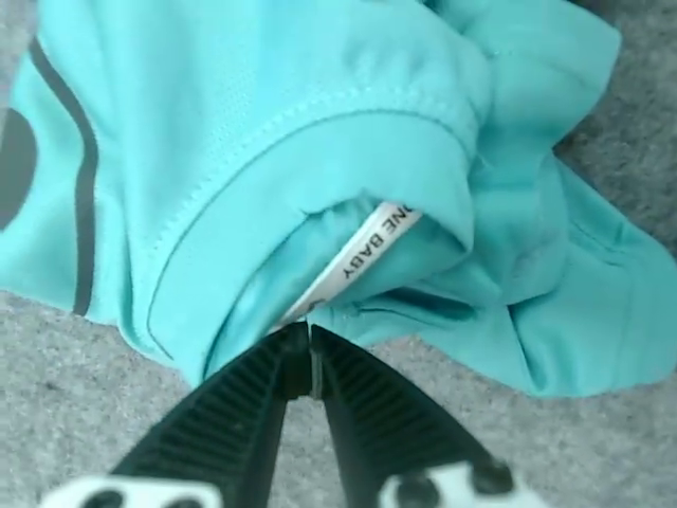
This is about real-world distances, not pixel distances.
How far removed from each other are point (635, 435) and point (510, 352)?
62 mm

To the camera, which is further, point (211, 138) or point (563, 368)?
point (563, 368)

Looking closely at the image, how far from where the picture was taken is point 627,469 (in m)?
0.171

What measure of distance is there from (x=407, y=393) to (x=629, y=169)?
0.342ft

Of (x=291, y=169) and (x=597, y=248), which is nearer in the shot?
(x=291, y=169)

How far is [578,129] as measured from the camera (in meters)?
0.146

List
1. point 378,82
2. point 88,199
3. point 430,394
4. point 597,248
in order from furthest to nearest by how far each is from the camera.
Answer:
point 430,394, point 597,248, point 88,199, point 378,82

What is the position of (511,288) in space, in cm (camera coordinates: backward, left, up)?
(-13.3, -4.9, -0.9)

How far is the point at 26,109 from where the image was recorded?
0.409 feet

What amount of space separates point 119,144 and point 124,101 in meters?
0.011

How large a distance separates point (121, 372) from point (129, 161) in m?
0.104

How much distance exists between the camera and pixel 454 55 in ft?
0.339

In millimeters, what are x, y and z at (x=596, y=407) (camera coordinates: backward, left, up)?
(-167, -90, -53)

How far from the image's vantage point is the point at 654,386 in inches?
6.37

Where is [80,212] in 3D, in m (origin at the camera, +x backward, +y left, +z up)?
(-0.122, 0.065, 0.011)

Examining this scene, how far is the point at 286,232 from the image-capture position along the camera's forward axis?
113 millimetres

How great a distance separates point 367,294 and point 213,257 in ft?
0.132

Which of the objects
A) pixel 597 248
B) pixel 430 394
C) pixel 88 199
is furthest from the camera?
pixel 430 394

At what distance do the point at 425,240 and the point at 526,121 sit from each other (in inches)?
1.56

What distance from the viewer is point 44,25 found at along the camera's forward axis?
0.392ft

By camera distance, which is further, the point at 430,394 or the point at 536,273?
the point at 430,394

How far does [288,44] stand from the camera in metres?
0.101

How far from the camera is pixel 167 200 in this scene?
4.53 inches
